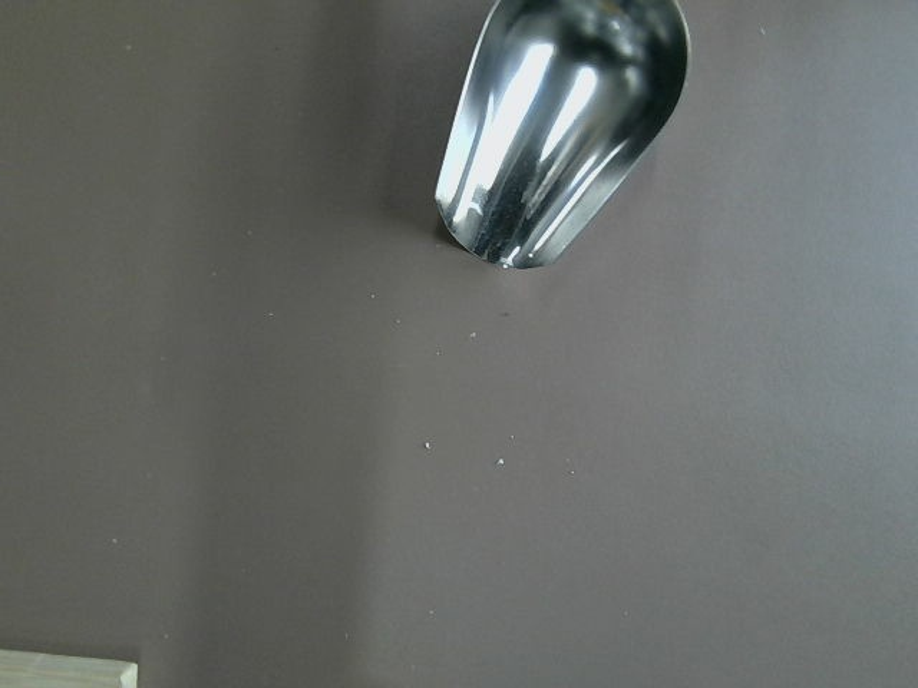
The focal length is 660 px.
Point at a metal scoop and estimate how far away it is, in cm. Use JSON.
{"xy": [575, 82], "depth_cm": 31.7}
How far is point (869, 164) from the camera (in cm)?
34.5
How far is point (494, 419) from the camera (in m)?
0.348
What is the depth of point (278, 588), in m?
0.349
